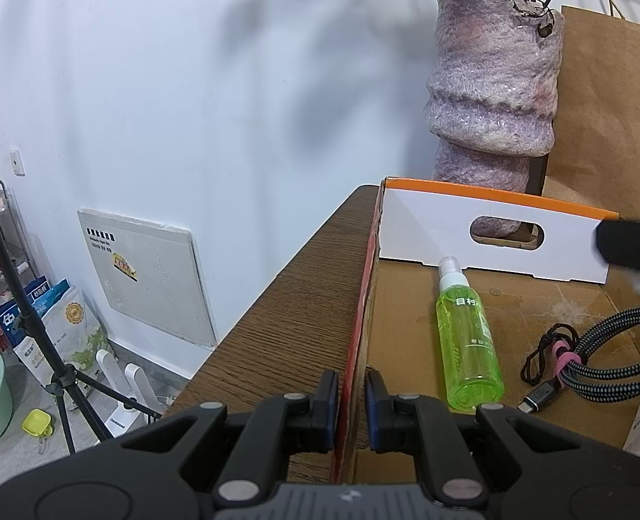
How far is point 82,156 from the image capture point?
29.91 inches

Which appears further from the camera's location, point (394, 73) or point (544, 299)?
point (394, 73)

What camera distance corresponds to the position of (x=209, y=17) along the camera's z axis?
0.481m

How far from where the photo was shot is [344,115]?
484mm

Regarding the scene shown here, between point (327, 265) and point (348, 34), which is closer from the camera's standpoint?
point (327, 265)

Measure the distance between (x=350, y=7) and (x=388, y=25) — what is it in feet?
0.182

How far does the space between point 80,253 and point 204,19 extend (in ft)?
2.594

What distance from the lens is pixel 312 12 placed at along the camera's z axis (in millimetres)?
425

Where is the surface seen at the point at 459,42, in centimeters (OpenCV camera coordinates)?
(11.6, -19.2, 27.8)

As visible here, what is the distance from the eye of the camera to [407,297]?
283mm

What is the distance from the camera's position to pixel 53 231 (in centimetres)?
99.6

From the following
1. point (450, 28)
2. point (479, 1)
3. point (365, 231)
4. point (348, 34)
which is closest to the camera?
point (479, 1)

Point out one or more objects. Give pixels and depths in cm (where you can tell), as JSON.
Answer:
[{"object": "coiled braided cable", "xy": [626, 353]}, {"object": "green spray bottle", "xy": [467, 337], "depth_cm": 20.4}, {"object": "mottled purple vase", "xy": [493, 90], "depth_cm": 27.8}, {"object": "brown paper bag", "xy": [631, 116], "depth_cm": 27.3}]

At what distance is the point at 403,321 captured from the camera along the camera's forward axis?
0.261 meters

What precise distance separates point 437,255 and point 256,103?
36.6 centimetres

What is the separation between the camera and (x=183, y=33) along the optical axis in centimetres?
50.9

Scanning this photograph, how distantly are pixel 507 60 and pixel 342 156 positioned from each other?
0.284 m

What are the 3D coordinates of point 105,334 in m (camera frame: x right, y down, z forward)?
(-0.729, 0.237, 1.130)
